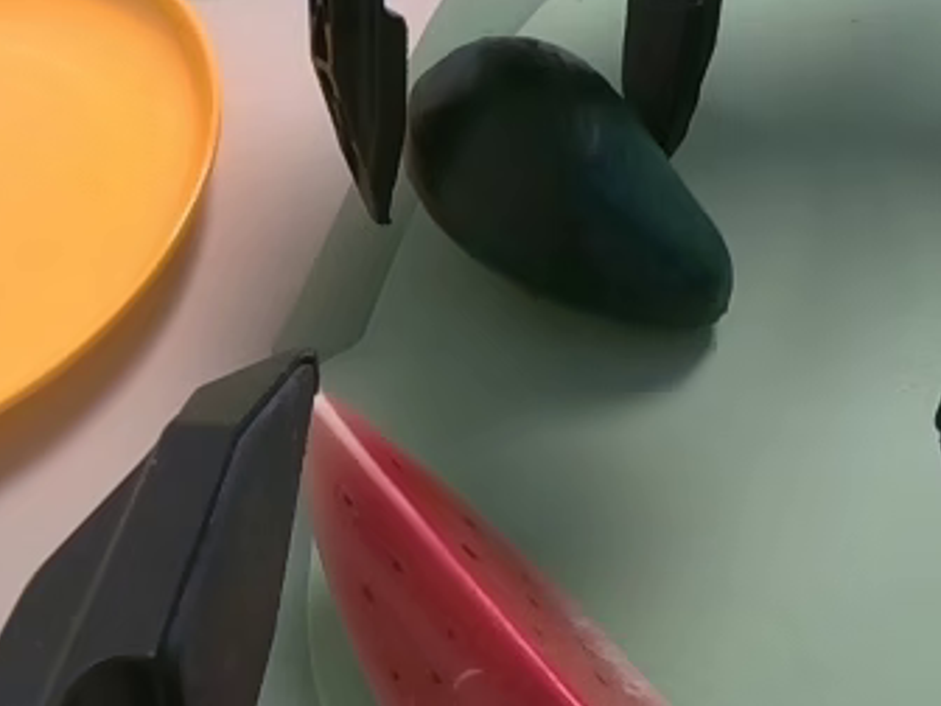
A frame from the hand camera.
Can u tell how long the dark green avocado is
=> 0.094 m
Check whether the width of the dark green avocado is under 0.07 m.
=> yes
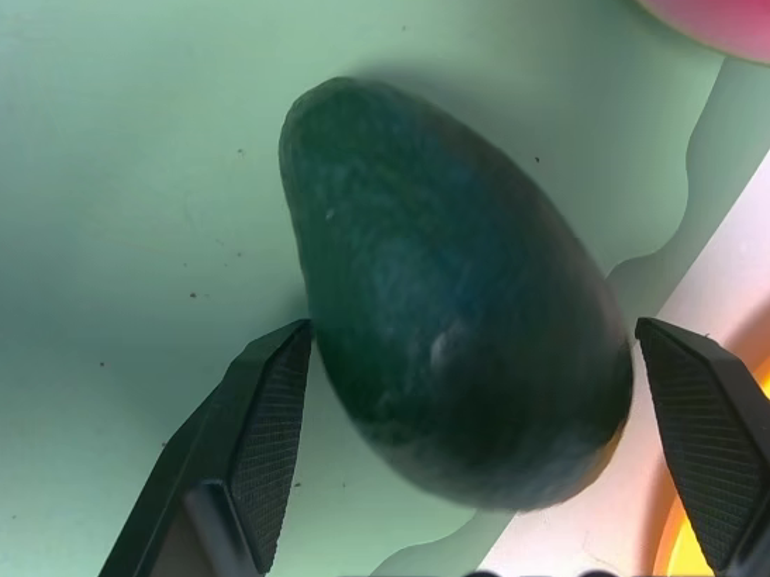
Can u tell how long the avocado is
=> 0.103 m
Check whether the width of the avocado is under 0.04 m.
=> no
